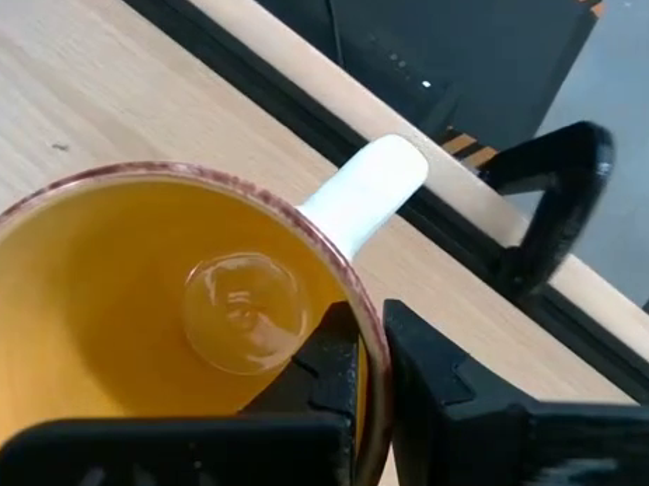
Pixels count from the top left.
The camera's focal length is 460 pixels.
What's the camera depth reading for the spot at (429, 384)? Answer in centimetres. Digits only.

6.6

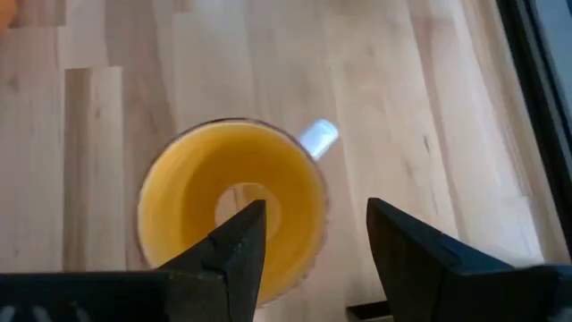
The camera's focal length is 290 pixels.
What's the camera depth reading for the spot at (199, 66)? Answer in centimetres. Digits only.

24.9

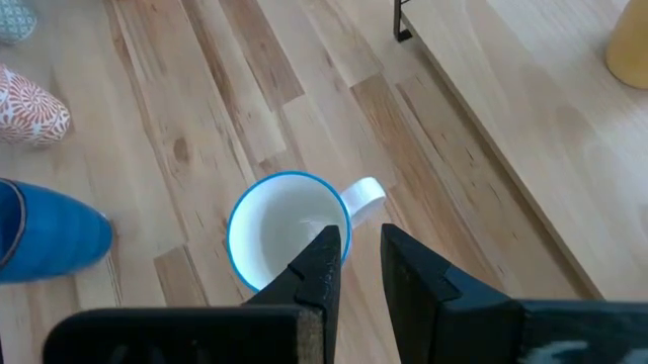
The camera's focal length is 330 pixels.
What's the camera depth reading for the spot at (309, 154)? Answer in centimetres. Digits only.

34.3

